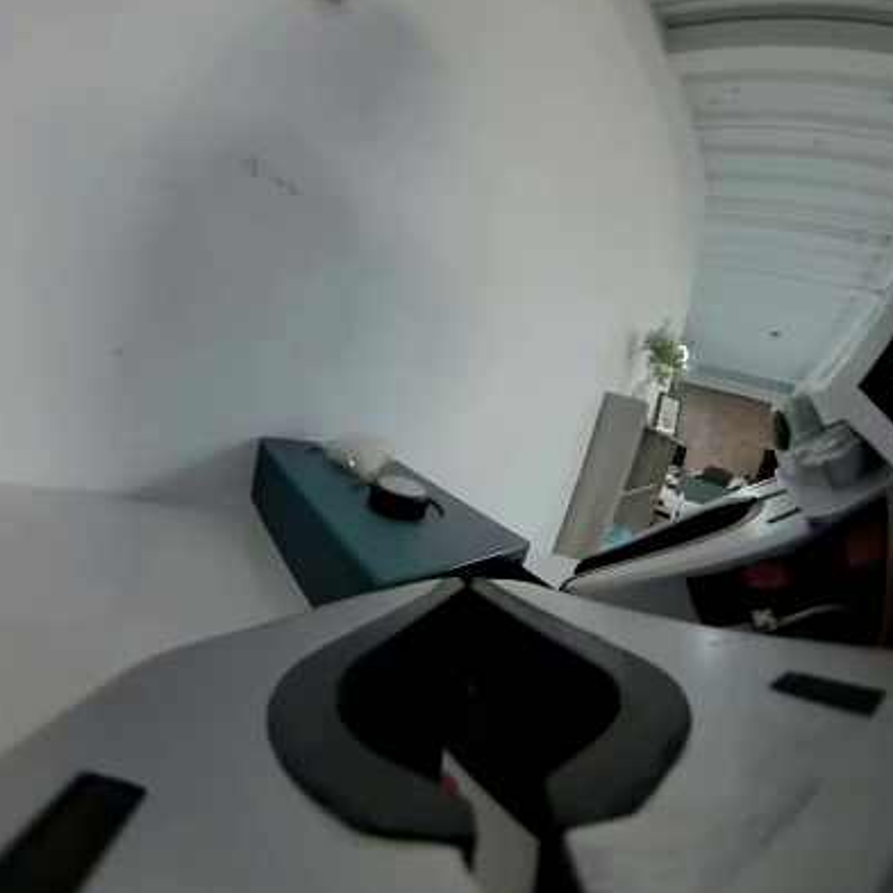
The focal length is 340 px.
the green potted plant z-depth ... 913 mm
